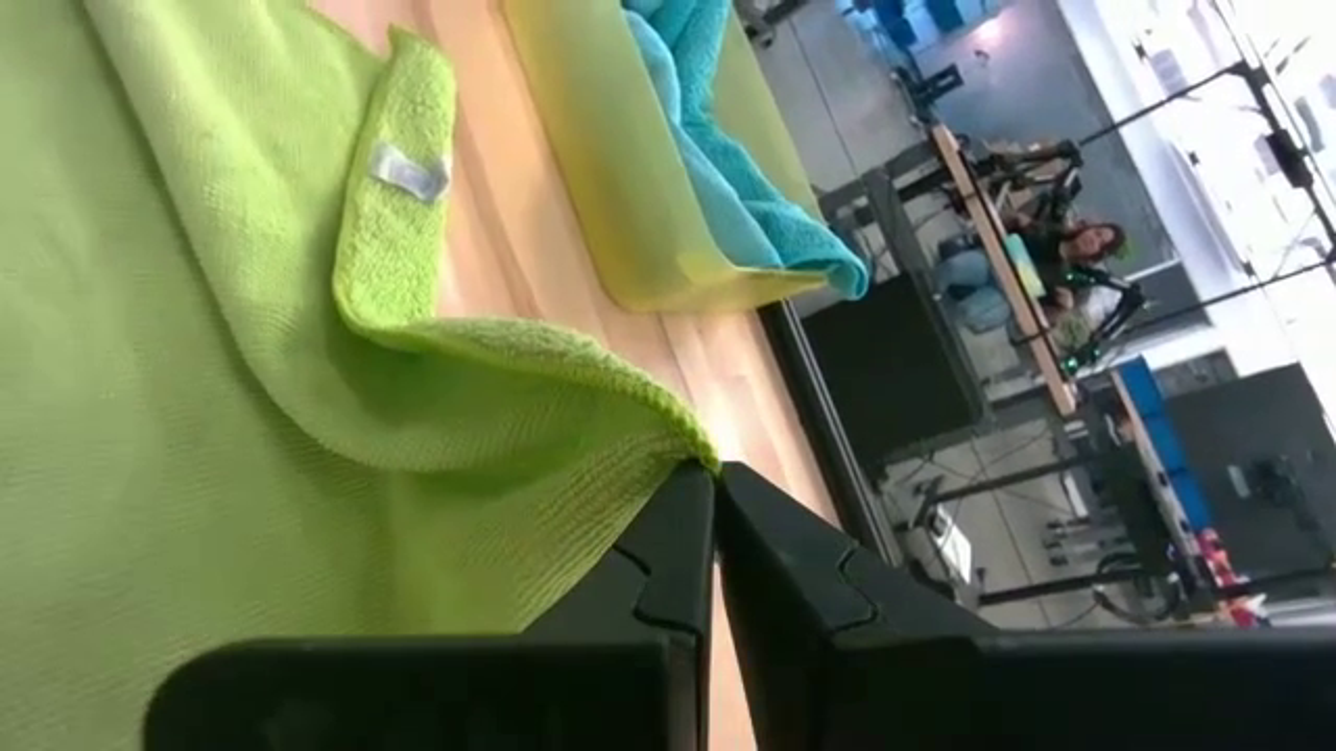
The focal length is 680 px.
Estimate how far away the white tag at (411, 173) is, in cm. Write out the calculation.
Real span ≈ 3.0 cm
Edge pixels: (369, 163), (447, 182)
Span in pixels = √((447 - 369)² + (182 - 163)²) = 80 px
Depth = focal length · real span / span in pixels = 680 · 3.0 / 80 = 25.5 cm
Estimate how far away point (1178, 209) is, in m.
3.046
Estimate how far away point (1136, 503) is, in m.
2.574
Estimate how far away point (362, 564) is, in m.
0.190
